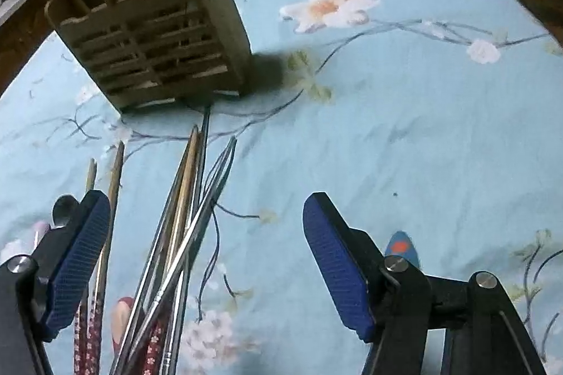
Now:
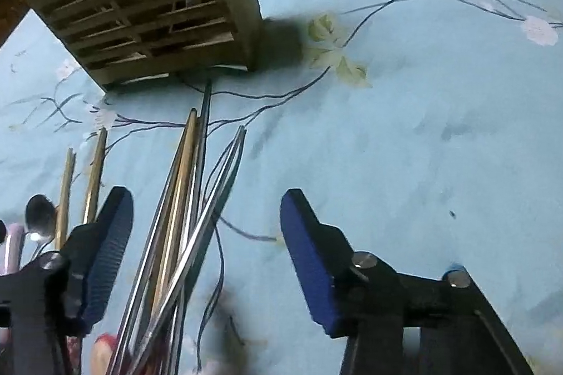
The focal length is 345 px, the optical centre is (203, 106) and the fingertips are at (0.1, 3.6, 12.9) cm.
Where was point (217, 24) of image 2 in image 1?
[214, 58]
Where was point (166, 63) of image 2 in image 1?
[173, 90]
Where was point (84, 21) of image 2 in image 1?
[107, 54]
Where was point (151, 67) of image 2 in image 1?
[161, 93]
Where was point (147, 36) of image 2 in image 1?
[158, 68]
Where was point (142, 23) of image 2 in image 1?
[154, 56]
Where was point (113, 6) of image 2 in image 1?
[131, 43]
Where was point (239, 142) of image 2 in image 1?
[231, 149]
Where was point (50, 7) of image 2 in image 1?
[78, 41]
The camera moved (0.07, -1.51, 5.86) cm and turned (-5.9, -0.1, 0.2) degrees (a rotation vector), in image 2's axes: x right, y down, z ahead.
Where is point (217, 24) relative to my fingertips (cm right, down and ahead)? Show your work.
In image 1: (214, 58)
Lens distortion: small
Without the rotation = (214, 58) rotated by (5.9, 0.1, -0.2) degrees = (215, 21)
Parallax in y = 21 - 24 = -3 px, too small to triangulate
Estimated depth ≈ 21.8 cm
Right of the camera = (x - centre x) · depth / focal length = (217 - 203) · 21.8 / 345 = 0.9 cm
Down from the camera = (y - centre y) · depth / focal length = (24 - 106) · 21.8 / 345 = -5.2 cm
Offset = (right, down, depth) - fingertips = (0.9, -5.2, 21.8) - (0.1, 3.6, 12.9) = (0.8, -8.8, 8.9) cm
Between the fingers? no
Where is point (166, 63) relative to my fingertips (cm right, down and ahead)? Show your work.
In image 1: (173, 90)
Lens distortion: small
Without the rotation = (173, 90) rotated by (5.9, 0.1, -0.2) degrees = (173, 54)
Parallax in y = 54 - 63 = -9 px, too small to triangulate
Estimated depth ≈ 25.5 cm
Right of the camera = (x - centre x) · depth / focal length = (166 - 203) · 25.5 / 345 = -2.7 cm
Down from the camera = (y - centre y) · depth / focal length = (63 - 106) · 25.5 / 345 = -3.2 cm
Offset = (right, down, depth) - fingertips = (-2.7, -3.2, 25.5) - (0.1, 3.6, 12.9) = (-2.8, -6.8, 12.6) cm
Between the fingers? no
